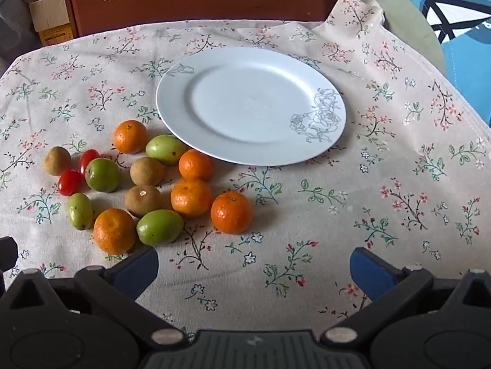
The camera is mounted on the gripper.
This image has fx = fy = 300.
Of the two, the floral-cloth counter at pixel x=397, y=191 and the green fruits, the one nearest the camera is the green fruits.
When the white plate and the orange are compared by camera distance, the farther is the white plate.
The physical width of the orange comes out to 3.2cm.
